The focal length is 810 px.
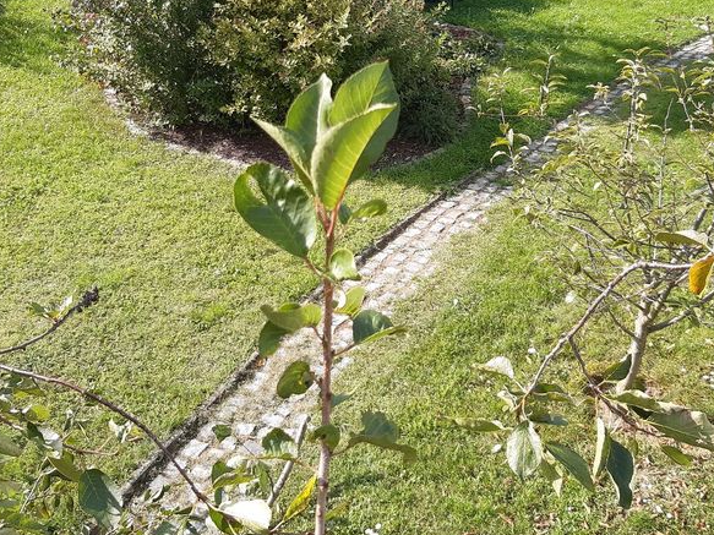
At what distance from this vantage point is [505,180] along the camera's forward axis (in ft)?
21.2

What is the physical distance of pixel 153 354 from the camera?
4663 millimetres

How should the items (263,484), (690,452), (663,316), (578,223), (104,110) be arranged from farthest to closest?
(104,110), (578,223), (663,316), (690,452), (263,484)

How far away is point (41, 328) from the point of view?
16.0ft

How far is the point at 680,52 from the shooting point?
28.7 ft

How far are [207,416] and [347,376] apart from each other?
769mm

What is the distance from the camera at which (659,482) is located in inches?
149

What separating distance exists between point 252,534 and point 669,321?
2.64 m

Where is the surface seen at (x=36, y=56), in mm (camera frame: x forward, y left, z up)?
(8239, 3272, 2157)

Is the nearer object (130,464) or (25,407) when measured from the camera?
(25,407)

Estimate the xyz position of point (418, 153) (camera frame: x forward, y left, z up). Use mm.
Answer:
(6866, -528, 982)

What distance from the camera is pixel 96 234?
5.71 meters

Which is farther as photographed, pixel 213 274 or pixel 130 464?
pixel 213 274

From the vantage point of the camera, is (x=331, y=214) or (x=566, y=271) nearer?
(x=331, y=214)

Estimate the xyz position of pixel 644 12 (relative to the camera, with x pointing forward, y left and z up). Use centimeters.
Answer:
(994, -368, 325)

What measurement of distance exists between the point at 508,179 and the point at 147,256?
285cm

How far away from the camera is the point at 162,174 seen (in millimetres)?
6451

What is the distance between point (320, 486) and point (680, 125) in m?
6.76

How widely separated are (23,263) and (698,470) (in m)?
4.23

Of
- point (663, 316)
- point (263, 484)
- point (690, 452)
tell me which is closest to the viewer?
point (263, 484)

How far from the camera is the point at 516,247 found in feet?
18.2

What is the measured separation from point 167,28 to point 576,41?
4726 mm

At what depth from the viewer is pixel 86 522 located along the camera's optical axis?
3546 millimetres
